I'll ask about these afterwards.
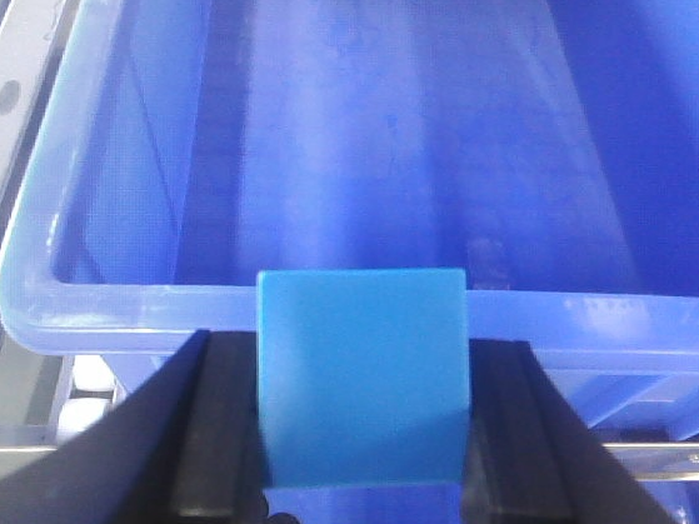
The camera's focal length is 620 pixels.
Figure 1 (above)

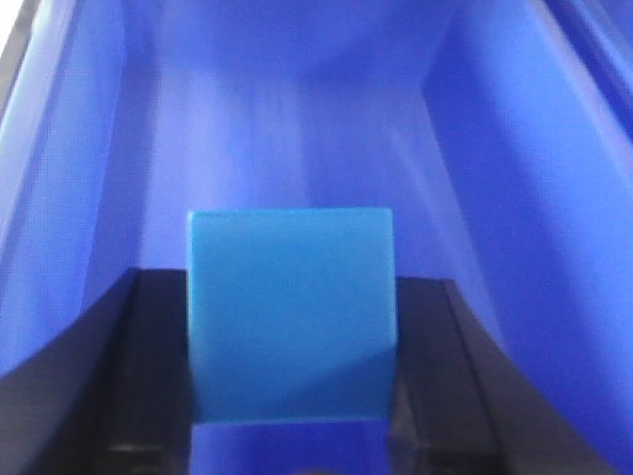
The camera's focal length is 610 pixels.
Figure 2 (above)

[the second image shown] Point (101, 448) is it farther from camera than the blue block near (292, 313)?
no
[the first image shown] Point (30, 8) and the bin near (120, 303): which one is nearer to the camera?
the bin near (120, 303)
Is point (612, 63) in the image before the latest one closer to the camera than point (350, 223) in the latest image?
no
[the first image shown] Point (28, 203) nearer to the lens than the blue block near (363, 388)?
no
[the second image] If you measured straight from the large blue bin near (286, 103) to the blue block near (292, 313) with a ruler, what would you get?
about 19.8 inches
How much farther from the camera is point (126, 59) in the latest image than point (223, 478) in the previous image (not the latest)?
19.0 inches
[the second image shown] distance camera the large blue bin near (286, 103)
about 22.8 inches
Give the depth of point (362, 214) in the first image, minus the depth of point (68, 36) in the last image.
3.4 inches
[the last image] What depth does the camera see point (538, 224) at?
about 16.9 inches
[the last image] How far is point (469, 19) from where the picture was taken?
about 20.9 inches
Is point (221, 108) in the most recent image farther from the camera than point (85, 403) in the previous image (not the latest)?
yes
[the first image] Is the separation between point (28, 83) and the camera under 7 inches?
no
